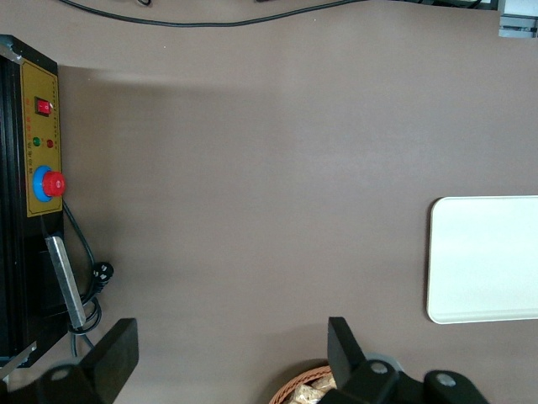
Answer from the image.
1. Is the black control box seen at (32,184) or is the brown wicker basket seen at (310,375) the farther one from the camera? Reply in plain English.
The brown wicker basket is the more distant one.
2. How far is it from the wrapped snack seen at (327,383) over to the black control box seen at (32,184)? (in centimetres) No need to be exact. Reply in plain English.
Somewhere around 59 centimeters.
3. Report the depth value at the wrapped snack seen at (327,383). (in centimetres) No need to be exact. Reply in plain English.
About 61 centimeters from the camera.
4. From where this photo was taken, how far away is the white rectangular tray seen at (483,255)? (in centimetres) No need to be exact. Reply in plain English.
Around 65 centimeters.
